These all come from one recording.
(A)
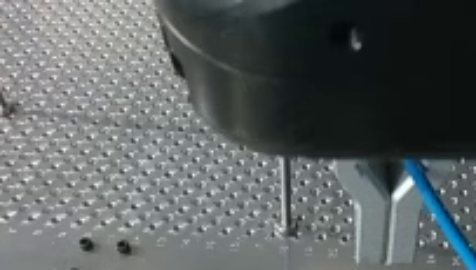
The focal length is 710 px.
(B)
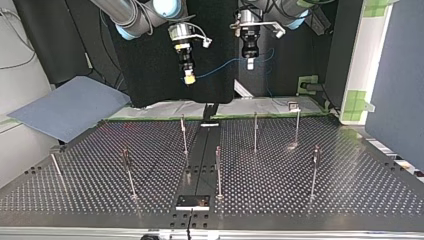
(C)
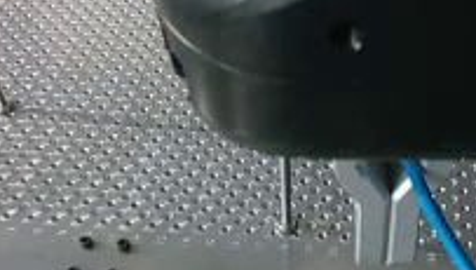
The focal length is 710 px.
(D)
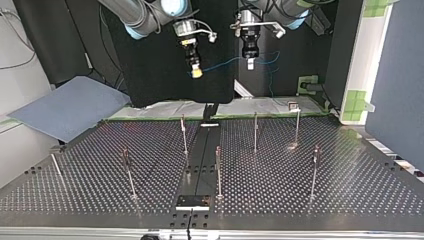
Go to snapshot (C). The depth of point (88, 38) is 79.9 centimetres.
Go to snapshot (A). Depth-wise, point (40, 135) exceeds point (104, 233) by 9.4 centimetres.
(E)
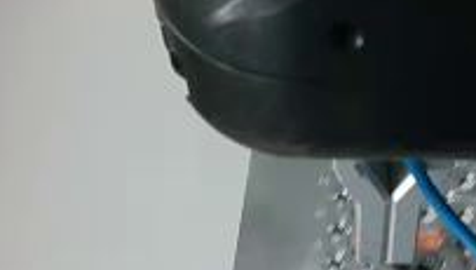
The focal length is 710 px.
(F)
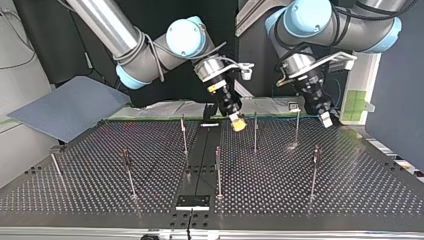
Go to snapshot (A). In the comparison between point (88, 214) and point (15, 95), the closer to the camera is point (88, 214).
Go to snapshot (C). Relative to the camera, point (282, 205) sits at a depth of 57.1 centimetres.
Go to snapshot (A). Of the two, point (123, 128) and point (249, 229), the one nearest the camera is point (249, 229).
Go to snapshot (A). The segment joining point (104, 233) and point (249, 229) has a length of 11.8 centimetres.
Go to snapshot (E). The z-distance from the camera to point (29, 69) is 55.5 centimetres.
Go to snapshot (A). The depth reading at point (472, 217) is 58.2 centimetres.
